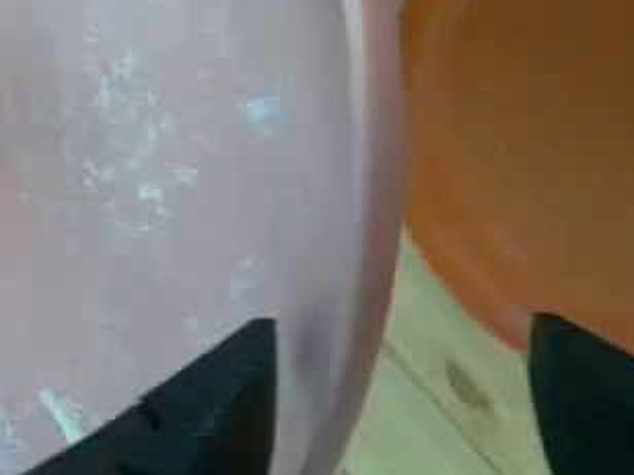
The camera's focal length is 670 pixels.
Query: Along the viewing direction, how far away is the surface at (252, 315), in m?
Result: 0.131
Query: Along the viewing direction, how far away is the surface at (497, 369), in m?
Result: 0.354
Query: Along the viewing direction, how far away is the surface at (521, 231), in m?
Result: 0.298
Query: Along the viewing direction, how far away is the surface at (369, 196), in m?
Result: 0.084
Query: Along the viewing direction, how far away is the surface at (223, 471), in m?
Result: 0.073
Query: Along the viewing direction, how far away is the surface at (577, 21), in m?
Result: 0.249
